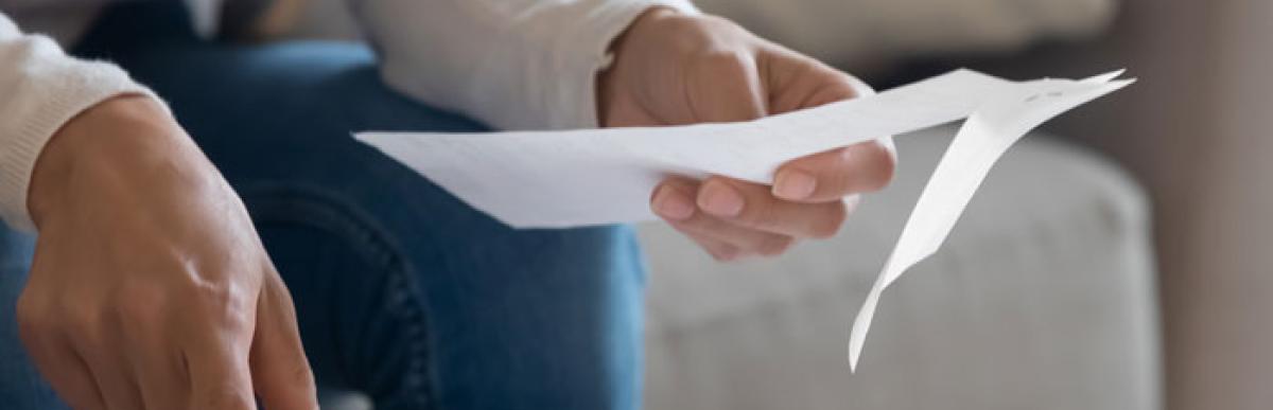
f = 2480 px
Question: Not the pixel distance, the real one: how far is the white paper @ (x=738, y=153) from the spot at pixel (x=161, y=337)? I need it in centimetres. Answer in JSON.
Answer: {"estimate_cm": 21.6}

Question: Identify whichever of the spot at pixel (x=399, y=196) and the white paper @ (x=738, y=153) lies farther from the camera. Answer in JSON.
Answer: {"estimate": "spot at pixel (x=399, y=196)"}

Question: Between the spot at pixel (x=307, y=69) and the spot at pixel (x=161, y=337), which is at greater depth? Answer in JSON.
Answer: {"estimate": "spot at pixel (x=307, y=69)"}

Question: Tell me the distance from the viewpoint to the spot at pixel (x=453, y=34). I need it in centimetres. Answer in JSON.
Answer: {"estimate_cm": 107.0}

